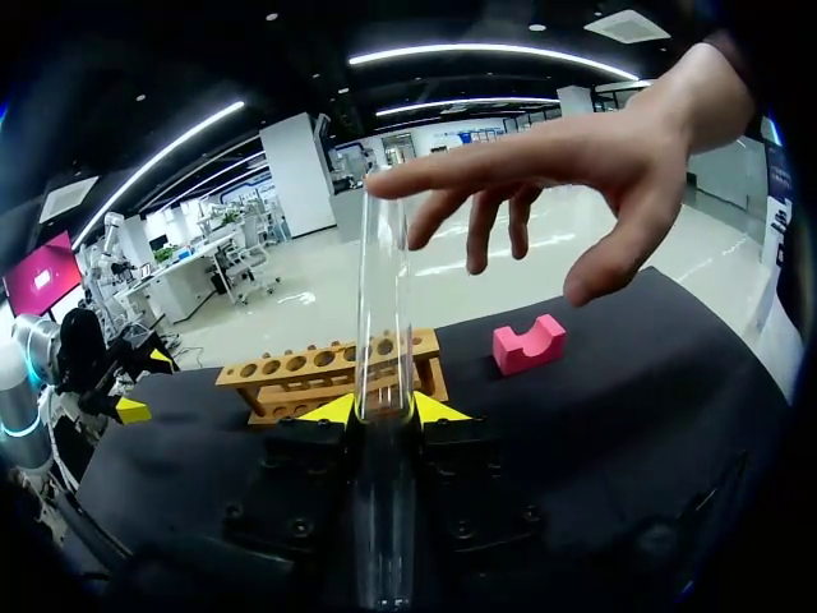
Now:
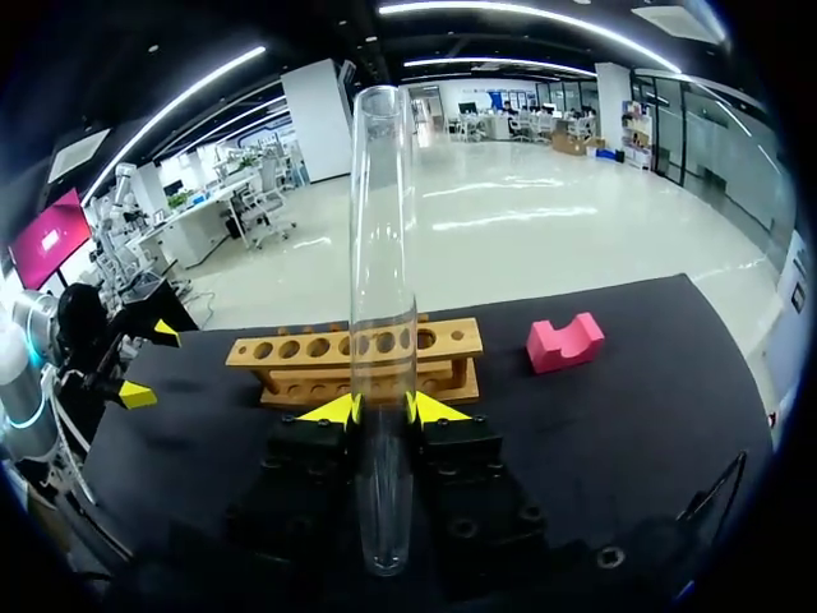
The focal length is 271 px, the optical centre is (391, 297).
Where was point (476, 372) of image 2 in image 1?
[445, 379]
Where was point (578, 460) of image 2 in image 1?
[557, 447]
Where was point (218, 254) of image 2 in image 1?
[205, 310]
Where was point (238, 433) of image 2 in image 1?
[227, 454]
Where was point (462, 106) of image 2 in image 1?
[434, 151]
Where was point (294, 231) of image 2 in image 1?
[278, 286]
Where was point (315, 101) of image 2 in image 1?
[293, 155]
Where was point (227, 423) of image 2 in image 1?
[217, 446]
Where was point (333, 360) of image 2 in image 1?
[312, 371]
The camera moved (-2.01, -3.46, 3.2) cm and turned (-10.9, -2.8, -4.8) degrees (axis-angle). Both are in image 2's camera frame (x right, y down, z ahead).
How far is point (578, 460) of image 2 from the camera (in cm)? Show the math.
Match in image 1: (557, 447)
Lens distortion: too large to triangulate
Depth by eye ≈ 16.4 cm
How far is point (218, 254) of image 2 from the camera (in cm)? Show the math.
Match in image 1: (205, 310)
Lens distortion: too large to triangulate
Depth by eye ≈ 305.8 cm
